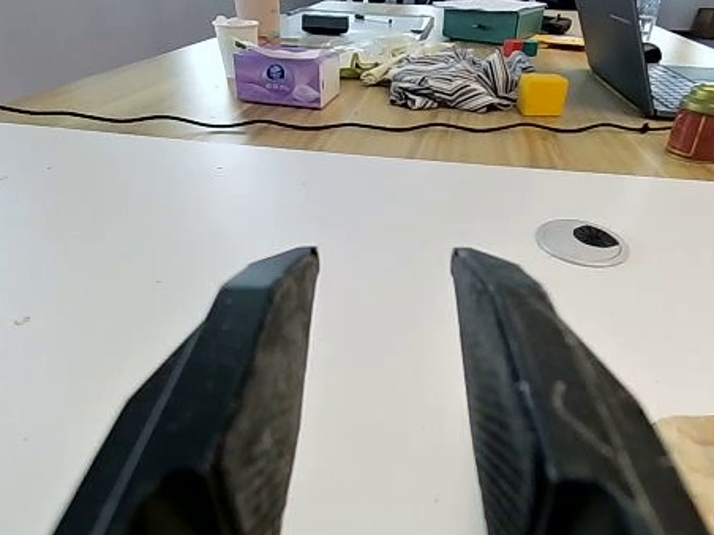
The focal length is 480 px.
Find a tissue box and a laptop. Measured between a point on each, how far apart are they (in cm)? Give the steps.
Tissue box: pixel (272, 74), depth ≈ 63.7 cm
Laptop: pixel (659, 100), depth ≈ 66.8 cm
Gap across the image ≈ 53.4 cm
Depth gap = 66.8 − 63.7 = 3.1 cm
Total distance = √(gap across the image² + depth gap²) = √(53.4² + 3.1²) = 53.5 cm
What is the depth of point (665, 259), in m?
0.31
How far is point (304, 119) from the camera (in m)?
0.61
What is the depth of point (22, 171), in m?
0.41
